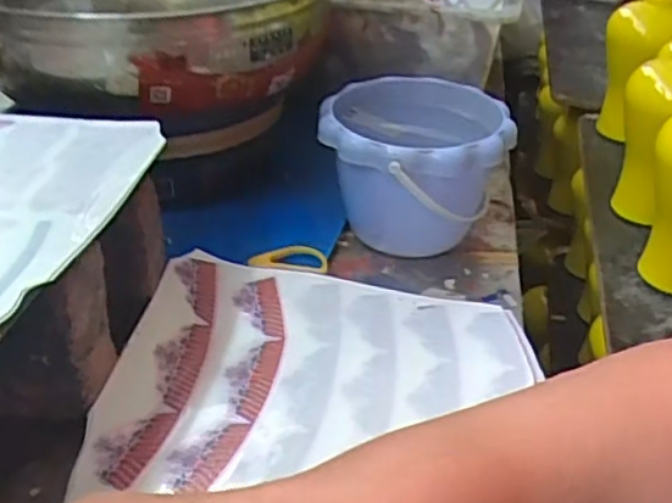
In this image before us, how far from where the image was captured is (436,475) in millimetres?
248

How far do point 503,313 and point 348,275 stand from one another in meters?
0.13

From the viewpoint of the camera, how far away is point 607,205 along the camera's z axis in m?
0.88

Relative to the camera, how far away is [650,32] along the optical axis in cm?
102.7

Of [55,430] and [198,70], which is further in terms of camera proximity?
[198,70]

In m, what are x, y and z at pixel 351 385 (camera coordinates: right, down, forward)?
(0.011, 0.090, 0.509)

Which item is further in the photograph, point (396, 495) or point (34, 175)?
point (34, 175)

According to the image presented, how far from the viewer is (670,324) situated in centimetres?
70.3

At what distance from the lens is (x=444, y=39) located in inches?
31.41

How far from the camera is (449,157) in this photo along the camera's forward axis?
21.99 inches

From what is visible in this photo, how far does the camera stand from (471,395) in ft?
1.68

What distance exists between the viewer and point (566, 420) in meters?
0.29

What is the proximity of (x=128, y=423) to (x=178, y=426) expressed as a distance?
1.20 inches

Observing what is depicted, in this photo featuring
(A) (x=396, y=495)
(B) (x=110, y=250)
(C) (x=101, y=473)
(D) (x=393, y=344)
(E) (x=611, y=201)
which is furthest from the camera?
(E) (x=611, y=201)

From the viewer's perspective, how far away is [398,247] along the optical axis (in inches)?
25.18

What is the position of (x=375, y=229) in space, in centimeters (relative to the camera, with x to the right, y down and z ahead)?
(3.3, -1.8, 63.6)

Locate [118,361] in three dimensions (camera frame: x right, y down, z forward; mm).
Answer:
(-140, 71, 488)

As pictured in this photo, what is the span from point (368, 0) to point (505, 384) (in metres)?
0.43

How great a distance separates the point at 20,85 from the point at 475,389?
15.79 inches

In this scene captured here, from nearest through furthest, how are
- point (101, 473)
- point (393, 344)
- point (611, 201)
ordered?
point (101, 473)
point (393, 344)
point (611, 201)

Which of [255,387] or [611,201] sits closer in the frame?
[255,387]

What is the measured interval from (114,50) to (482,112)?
0.30 m

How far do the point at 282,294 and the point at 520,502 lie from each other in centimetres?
33.7
